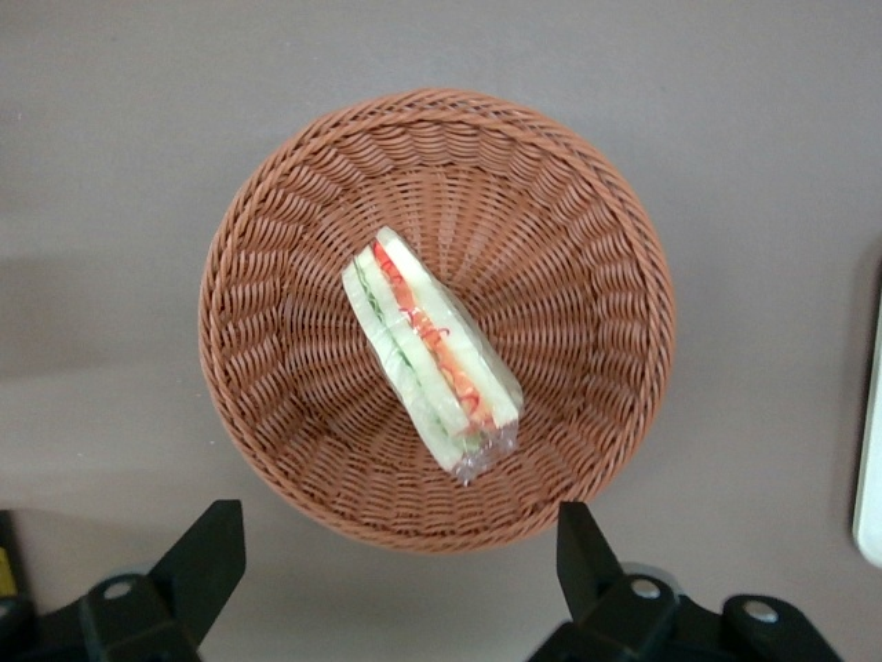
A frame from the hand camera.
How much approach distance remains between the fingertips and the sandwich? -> I'd say 5.0 in.
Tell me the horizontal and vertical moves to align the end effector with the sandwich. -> Needs 0.2 in to the right and 1.1 in up to point at the sandwich.
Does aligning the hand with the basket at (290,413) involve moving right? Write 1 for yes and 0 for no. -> 0
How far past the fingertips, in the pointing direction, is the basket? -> Roughly 8.2 in.
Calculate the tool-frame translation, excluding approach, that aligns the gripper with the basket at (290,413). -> In gripper coordinates, pointing the fingers straight at the basket at (290,413) calls for a shift of 3.7 in to the left and 1.4 in down.
